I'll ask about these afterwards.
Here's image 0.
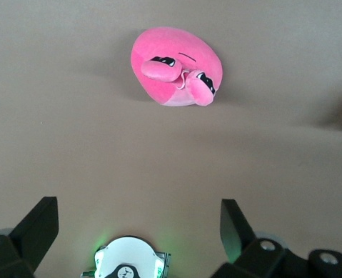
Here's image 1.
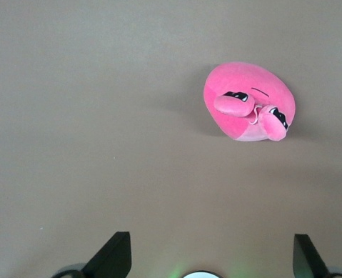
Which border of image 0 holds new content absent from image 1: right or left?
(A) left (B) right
B
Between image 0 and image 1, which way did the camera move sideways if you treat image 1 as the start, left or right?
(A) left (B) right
B
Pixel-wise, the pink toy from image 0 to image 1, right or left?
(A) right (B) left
A
